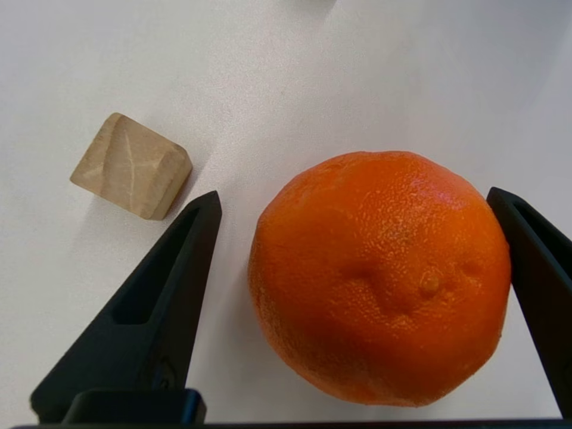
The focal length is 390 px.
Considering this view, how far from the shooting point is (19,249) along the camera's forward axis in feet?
0.456

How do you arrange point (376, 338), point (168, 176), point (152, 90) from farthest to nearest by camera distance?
1. point (152, 90)
2. point (168, 176)
3. point (376, 338)

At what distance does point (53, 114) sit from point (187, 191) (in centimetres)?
5.1

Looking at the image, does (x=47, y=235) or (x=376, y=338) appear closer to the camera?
(x=376, y=338)

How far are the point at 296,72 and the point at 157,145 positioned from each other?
0.066 meters

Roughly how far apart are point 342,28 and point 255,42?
0.037 meters

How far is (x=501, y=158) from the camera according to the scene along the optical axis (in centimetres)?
16.8

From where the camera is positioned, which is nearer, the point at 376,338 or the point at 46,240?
the point at 376,338

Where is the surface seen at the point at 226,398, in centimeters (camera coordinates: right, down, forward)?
(-2.2, 6.9, 14.7)

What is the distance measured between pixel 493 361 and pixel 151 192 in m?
0.159

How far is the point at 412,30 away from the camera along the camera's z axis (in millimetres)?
164

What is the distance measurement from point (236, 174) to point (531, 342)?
15.4 cm

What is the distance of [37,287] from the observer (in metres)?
0.139

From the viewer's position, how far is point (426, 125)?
0.535 feet

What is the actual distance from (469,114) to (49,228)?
17.3cm

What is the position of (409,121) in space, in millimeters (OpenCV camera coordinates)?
(53, -40, 162)

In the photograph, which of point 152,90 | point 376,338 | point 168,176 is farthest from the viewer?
point 152,90

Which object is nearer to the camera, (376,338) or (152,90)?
(376,338)

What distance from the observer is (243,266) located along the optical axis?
0.150 meters

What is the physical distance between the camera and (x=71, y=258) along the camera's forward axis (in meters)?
0.141

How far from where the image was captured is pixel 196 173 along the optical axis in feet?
0.487

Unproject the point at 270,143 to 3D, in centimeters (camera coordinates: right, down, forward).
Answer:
(-0.6, -2.8, 15.3)

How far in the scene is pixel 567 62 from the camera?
0.176 meters
